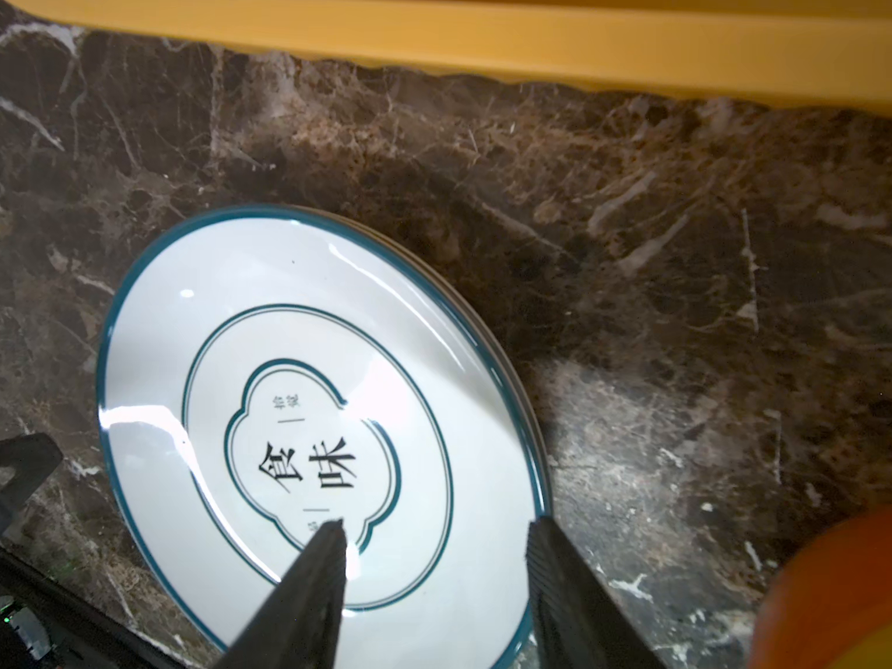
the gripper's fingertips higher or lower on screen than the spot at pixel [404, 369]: lower
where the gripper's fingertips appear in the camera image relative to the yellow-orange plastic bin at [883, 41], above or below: below
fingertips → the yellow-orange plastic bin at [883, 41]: 108 mm
